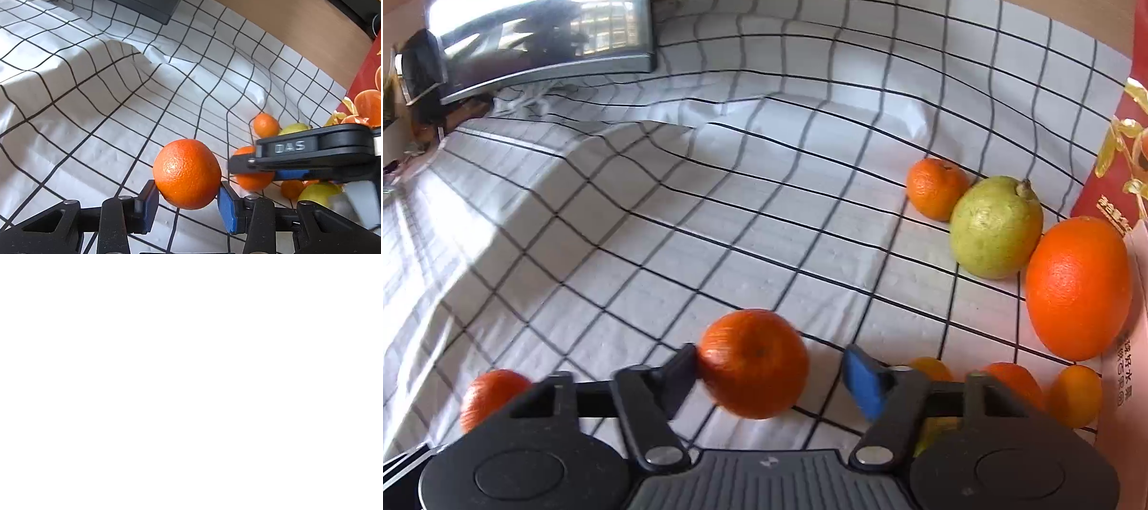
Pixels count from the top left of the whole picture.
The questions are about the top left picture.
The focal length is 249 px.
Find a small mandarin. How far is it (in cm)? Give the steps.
Location: (265, 125)
Edges: (252, 127), (278, 122)
Span in the image = sqrt((278 - 252)^2 + (127 - 122)^2) = 26 px
Physical span ≈ 4.5 cm
Distance from the camera = focal length * physical span / span in the image = 249 * 4.5 / 26 = 43.1 cm
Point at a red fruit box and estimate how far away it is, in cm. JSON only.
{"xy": [380, 80], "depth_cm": 37.5}
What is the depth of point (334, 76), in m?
0.471
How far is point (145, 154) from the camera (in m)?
0.227
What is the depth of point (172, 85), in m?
0.395
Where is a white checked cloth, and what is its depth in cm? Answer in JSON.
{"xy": [20, 94], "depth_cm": 17.1}
